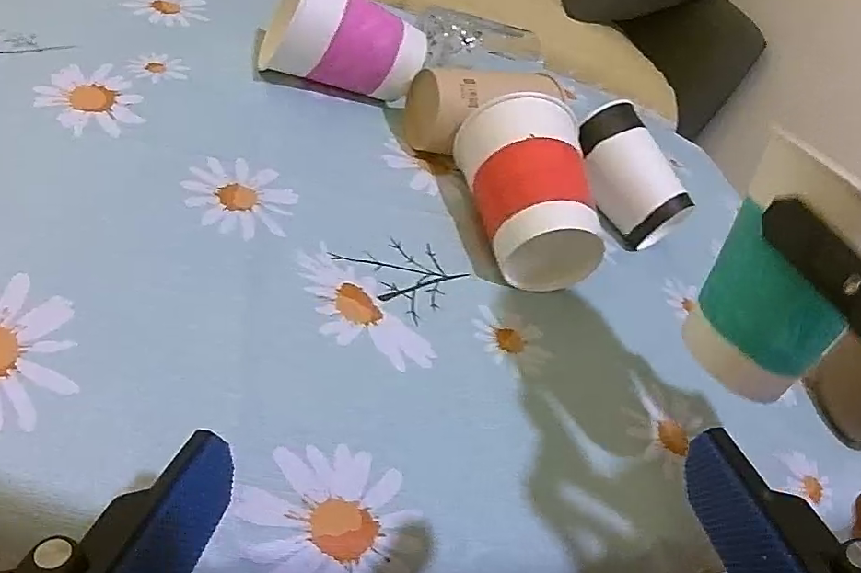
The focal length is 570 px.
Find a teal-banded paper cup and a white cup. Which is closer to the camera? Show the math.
Teal-banded paper cup: at (759, 324), depth ≈ 18.4 cm
White cup: at (517, 154), depth ≈ 28.6 cm
Comparison: 18.4 < 28.6
Closer: teal-banded paper cup
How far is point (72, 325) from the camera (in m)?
0.16
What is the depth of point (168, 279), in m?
0.20
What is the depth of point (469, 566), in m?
0.18
